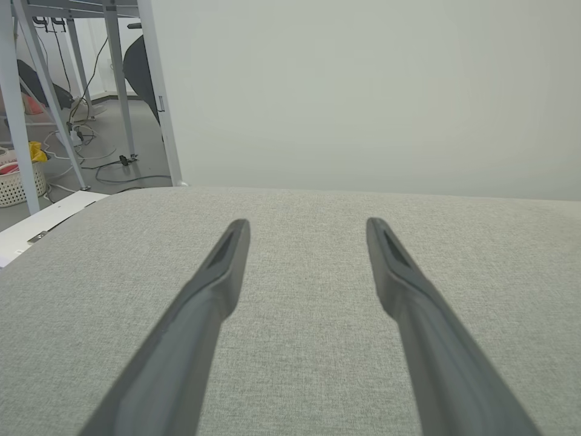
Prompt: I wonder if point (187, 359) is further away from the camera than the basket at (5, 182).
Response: nope

